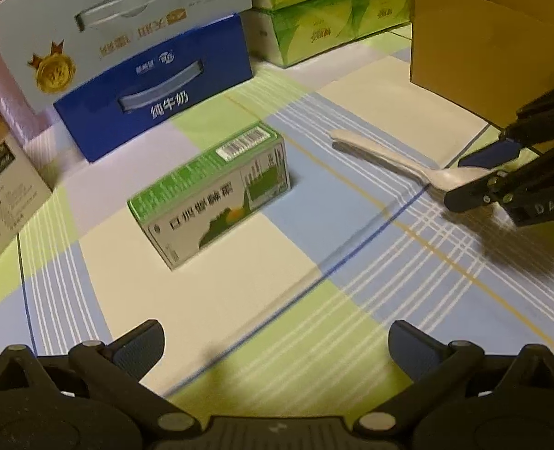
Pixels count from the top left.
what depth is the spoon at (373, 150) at 27.9 centimeters
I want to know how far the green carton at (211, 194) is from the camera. 22.3 centimeters
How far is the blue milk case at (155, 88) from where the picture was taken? 32.5 centimeters
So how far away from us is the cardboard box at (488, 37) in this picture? 24.2 centimeters
